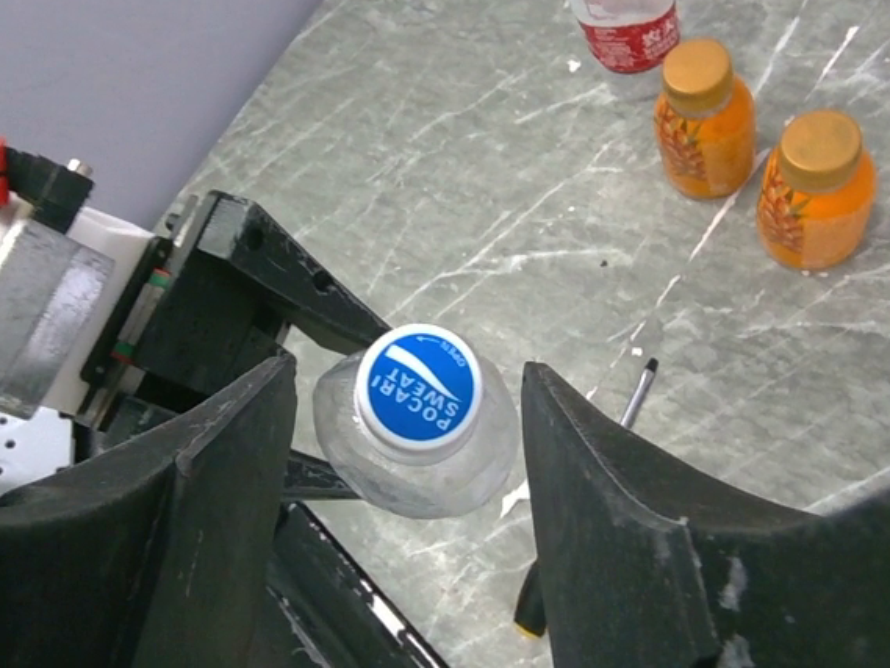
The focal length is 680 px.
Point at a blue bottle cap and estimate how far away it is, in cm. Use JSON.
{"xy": [416, 379], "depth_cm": 15.5}
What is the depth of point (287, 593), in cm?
53.4
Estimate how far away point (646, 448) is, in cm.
9.5
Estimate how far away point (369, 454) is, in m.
0.194
